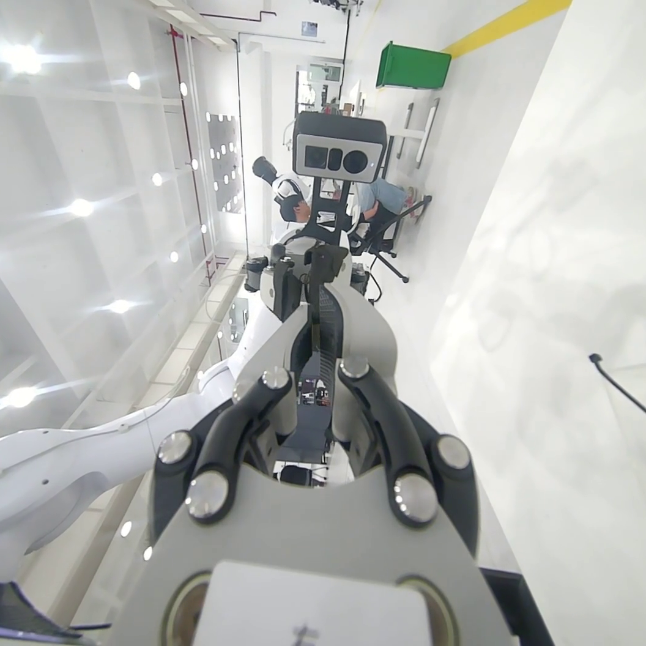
To end up at the white label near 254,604, should the green bin near 403,66 be nudged left or right?
(A) right
(B) left
(B)

Which is it for the white label to reach the green bin near 403,66: farther from the camera, or closer to it?
(A) farther
(B) closer
(A)

Determine whether the green bin near 403,66 is down or up from the white label in the image.
(A) down
(B) up
(B)

